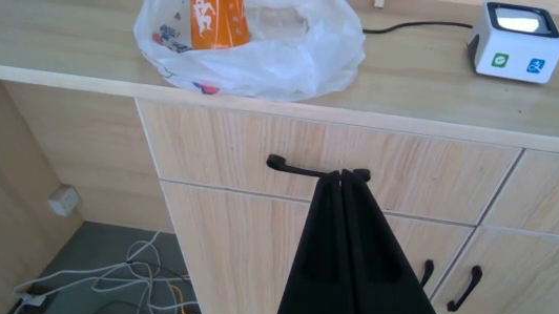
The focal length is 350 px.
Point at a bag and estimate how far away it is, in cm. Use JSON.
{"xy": [296, 63], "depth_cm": 31.8}
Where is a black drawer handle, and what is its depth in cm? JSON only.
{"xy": [476, 272], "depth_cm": 54.9}
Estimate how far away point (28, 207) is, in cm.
115.4
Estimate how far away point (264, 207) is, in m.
0.513
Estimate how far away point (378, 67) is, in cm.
46.9
